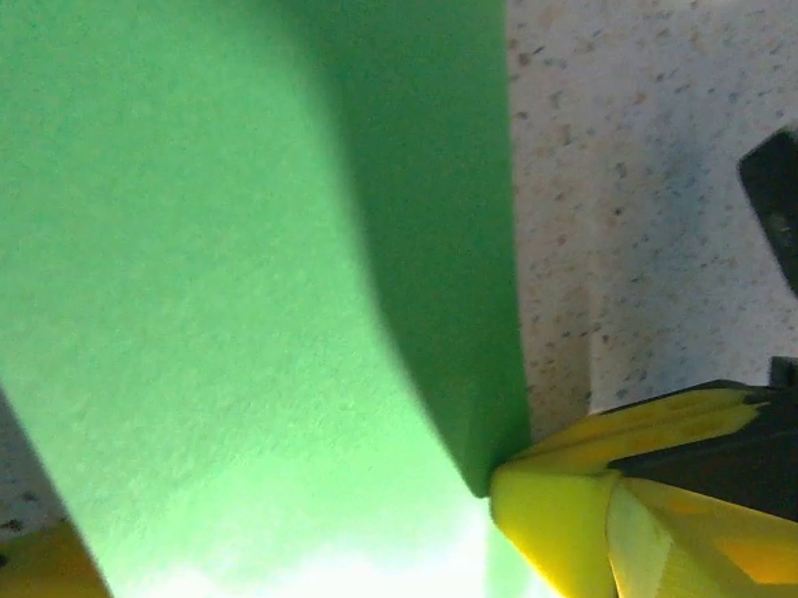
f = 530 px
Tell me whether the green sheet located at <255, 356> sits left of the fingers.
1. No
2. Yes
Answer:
2
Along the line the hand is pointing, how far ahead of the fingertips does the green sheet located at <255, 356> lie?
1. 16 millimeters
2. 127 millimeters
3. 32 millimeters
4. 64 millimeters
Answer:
1
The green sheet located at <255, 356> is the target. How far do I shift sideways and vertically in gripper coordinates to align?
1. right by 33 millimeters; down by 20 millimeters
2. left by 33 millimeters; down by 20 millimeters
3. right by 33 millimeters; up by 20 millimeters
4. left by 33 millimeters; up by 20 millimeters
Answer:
4
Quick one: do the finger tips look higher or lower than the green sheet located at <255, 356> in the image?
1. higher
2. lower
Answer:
2
